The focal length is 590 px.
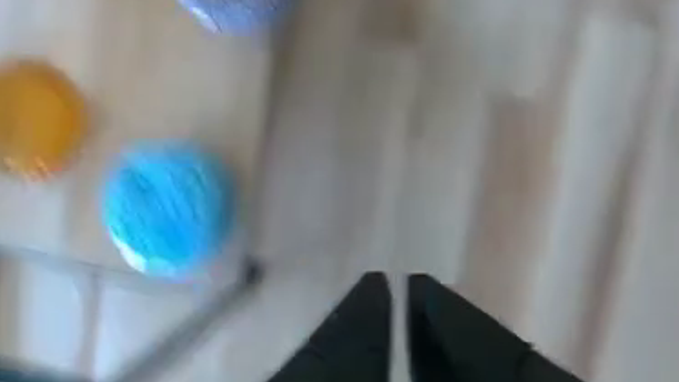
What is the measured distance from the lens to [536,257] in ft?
1.076

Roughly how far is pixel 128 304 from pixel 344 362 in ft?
1.102

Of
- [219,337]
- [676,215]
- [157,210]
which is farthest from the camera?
[219,337]

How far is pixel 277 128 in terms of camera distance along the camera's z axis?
1.148ft

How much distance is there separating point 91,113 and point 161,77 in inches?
1.75

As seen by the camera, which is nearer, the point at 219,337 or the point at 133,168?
the point at 133,168

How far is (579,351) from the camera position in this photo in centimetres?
32.6

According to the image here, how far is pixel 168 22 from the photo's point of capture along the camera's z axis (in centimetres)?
31.1

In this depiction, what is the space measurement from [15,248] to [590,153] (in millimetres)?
324

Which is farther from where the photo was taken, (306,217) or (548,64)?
(306,217)

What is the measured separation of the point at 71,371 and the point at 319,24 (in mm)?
275

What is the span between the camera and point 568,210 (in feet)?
1.061

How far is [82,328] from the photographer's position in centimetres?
38.0

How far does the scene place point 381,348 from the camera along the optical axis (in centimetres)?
7.7

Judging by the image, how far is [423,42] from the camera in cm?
33.3

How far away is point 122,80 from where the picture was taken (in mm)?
316

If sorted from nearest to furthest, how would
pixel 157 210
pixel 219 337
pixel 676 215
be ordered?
pixel 157 210
pixel 676 215
pixel 219 337

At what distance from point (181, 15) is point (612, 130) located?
0.778ft

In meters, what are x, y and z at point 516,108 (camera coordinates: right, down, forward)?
(0.097, -0.045, 0.326)

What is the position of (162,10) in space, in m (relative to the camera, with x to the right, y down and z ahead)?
(-0.092, -0.095, 0.311)

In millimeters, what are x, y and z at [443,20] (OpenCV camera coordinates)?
(58, -94, 330)

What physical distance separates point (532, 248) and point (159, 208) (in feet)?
0.658

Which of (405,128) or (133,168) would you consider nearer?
(133,168)
